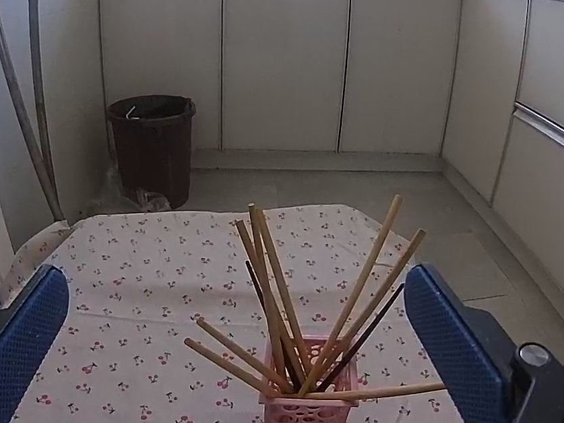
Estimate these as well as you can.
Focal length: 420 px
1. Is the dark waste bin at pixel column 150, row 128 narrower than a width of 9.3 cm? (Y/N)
N
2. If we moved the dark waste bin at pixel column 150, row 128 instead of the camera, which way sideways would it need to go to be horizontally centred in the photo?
Right
